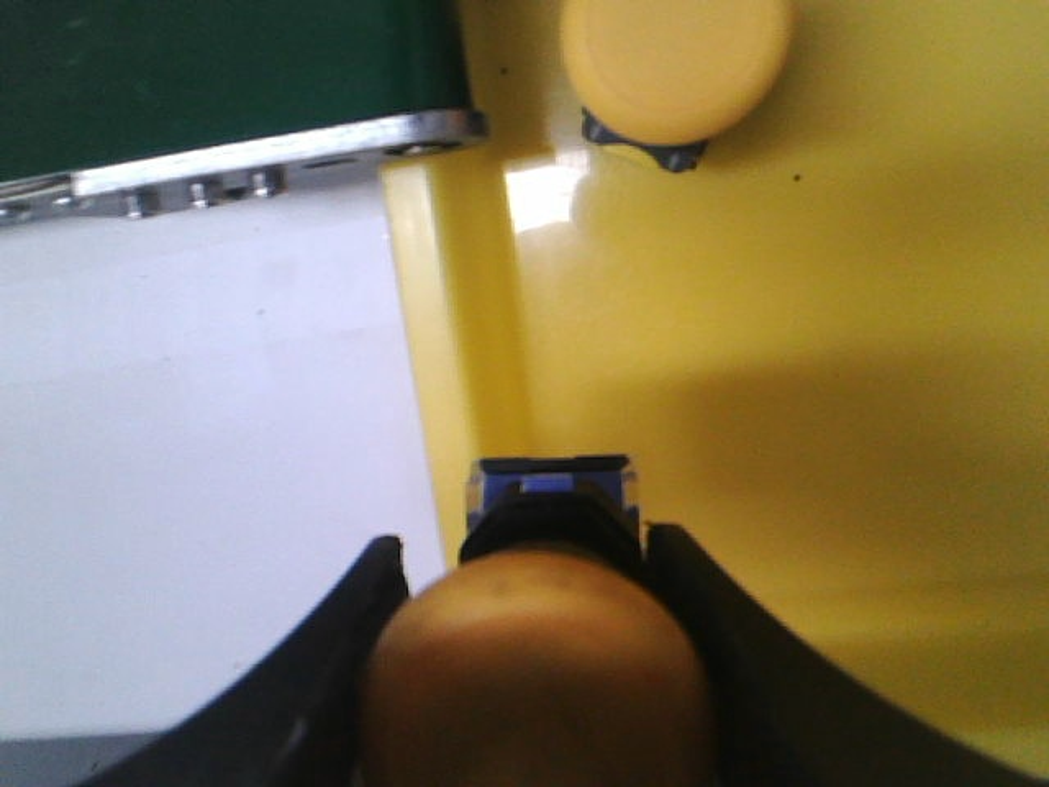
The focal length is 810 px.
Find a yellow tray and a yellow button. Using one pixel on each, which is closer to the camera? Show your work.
Yellow tray: pixel (799, 323), depth ≈ 21.6 cm
Yellow button: pixel (667, 72), depth ≈ 13.8 cm
Depths: 13.8 < 21.6
Answer: yellow button
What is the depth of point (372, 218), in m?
0.23
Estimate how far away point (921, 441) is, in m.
0.22
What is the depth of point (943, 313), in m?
0.21
